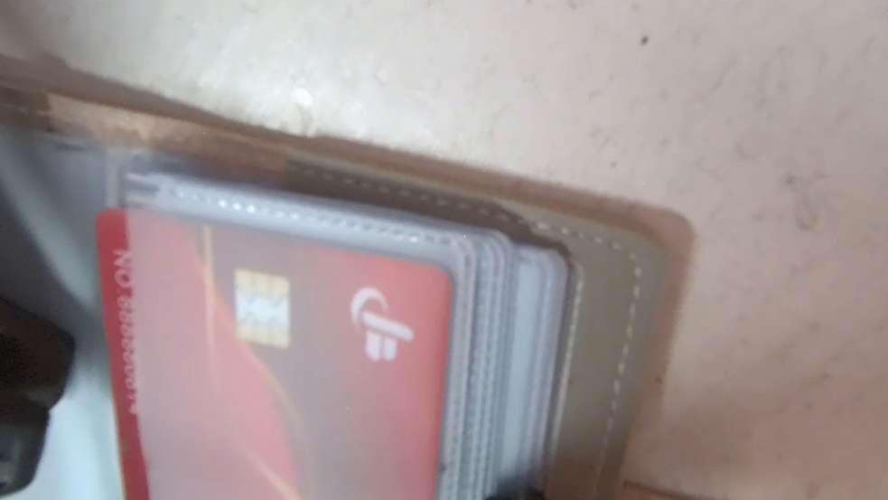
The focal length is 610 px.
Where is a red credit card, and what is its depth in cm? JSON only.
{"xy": [275, 337], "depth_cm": 9.0}
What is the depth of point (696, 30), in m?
0.08
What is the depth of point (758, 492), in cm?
9.3
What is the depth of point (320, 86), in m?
0.09
